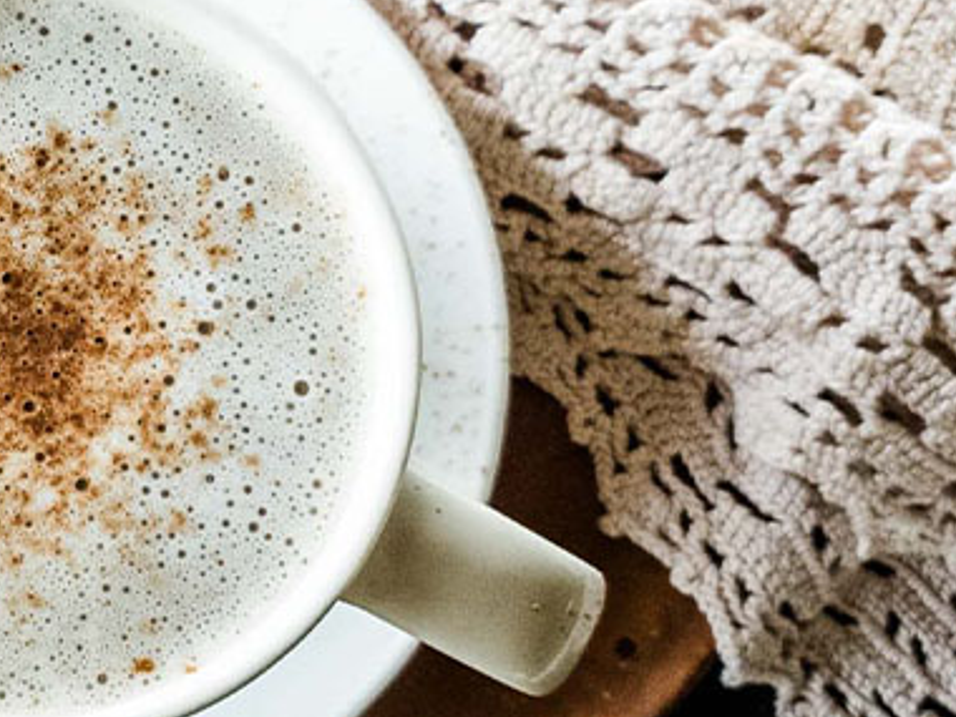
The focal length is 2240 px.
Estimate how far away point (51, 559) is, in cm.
27.1
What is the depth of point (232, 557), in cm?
27.2
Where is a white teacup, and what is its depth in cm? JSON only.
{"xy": [353, 559], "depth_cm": 25.4}
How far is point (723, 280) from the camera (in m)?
0.291
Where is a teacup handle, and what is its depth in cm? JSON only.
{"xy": [481, 587], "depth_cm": 25.6}
